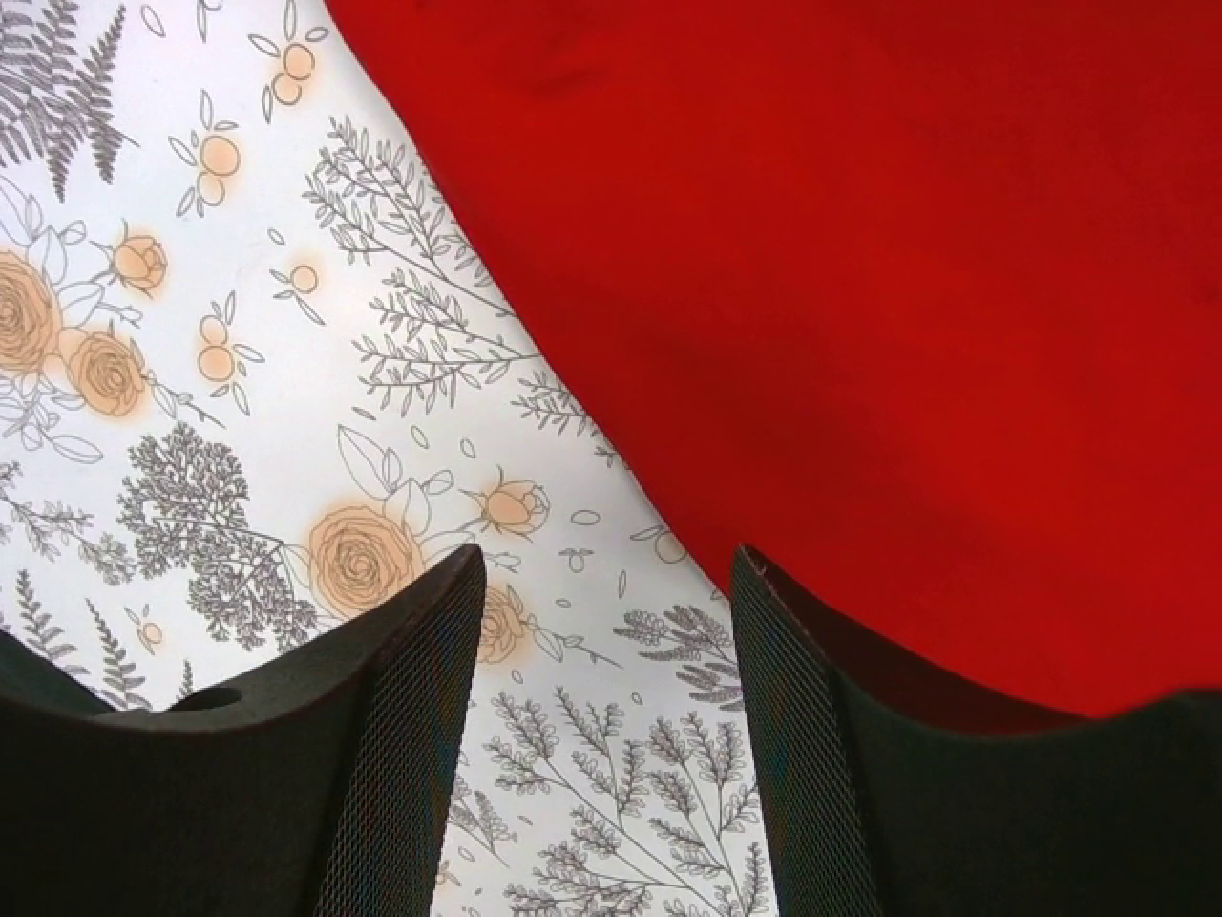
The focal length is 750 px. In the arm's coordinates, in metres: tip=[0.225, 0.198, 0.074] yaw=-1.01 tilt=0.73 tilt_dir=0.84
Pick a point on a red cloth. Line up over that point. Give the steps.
Red cloth: pixel (867, 266)
Spot straight below the gripper: (655, 502)
Offset right in the image ≈ 0.051 m
Offset up in the image ≈ 0.061 m
Image right, in the arm's axes = (cos(yaw), sin(yaw)) = (cos(-1.01), sin(-1.01)) = (0.532, -0.847)
Image up, in the arm's axes = (-sin(yaw), cos(yaw)) = (0.847, 0.532)
Move = offset right * image right + offset up * image up = 0.051 * (0.532, -0.847) + 0.061 * (0.847, 0.532) = (0.079, -0.011) m
New position = tip + move = (0.225, 0.198) + (0.079, -0.011) = (0.304, 0.187) m
Length of the move = sqrt(0.079^2 + (-0.011)^2) = 0.080 m
Lined up before the move (within 0.02 m)? 0.080 >= 0.02, so no
